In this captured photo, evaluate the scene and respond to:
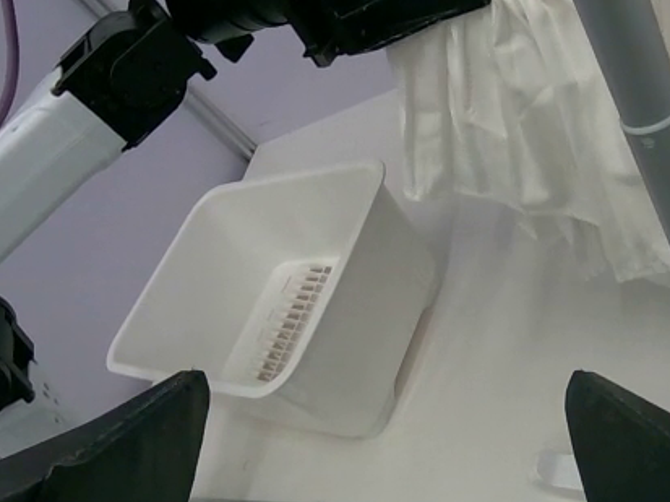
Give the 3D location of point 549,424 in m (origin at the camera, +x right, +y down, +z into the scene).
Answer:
(0.194, 0.157, 0.550)

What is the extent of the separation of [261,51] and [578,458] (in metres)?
1.058

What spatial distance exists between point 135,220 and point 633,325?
2.660ft

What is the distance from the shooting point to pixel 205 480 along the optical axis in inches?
31.53

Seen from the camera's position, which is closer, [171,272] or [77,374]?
[171,272]

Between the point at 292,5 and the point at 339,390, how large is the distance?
0.369 metres

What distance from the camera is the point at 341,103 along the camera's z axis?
1.153 m

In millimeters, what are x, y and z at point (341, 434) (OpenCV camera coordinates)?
(7, 194, 663)

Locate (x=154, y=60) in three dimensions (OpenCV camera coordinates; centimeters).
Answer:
(-10.7, -11.3, 39.9)

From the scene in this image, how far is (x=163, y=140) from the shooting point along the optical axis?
1163 millimetres

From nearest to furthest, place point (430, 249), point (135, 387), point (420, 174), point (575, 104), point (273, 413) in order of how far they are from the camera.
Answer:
point (575, 104) → point (420, 174) → point (273, 413) → point (430, 249) → point (135, 387)

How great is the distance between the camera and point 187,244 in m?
0.877

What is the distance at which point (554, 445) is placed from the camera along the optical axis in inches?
21.04

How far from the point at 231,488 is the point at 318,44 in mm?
573

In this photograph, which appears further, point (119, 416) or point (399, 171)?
point (399, 171)

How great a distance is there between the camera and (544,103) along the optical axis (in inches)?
12.98

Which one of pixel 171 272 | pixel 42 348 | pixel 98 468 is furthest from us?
pixel 42 348

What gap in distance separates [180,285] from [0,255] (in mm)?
440

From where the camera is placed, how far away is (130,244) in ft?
3.525

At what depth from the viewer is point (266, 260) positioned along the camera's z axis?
0.937m

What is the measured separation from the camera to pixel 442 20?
0.347 metres

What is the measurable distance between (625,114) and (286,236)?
0.705 metres
